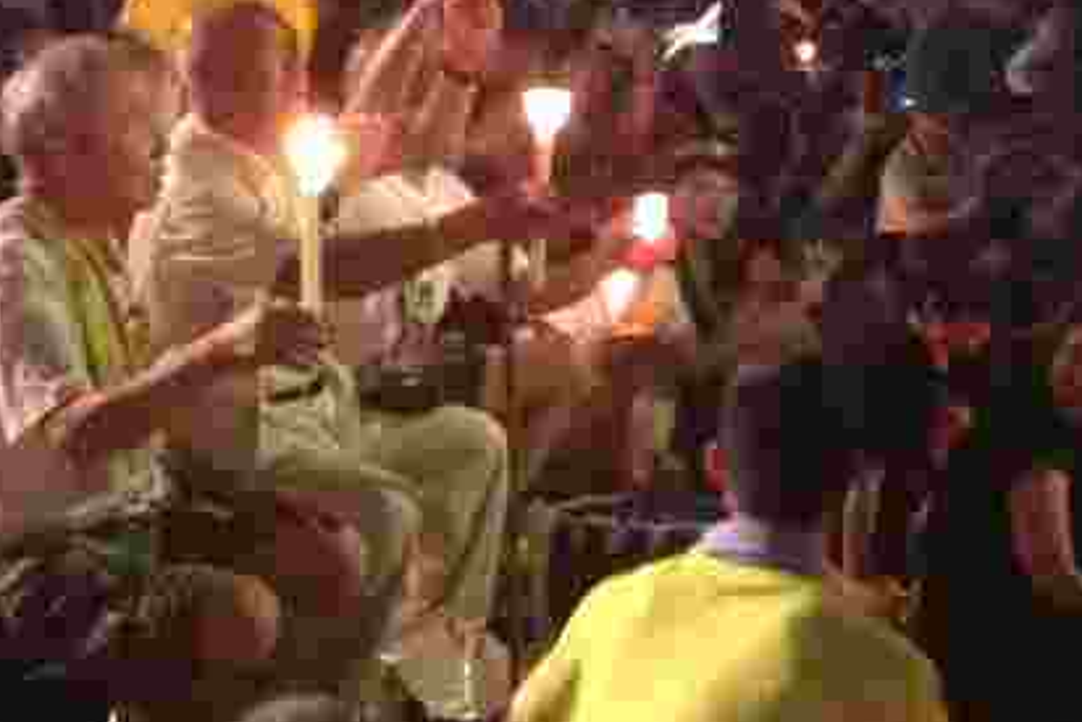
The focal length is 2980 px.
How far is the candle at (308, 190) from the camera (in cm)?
495.3
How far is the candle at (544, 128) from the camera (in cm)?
638.3
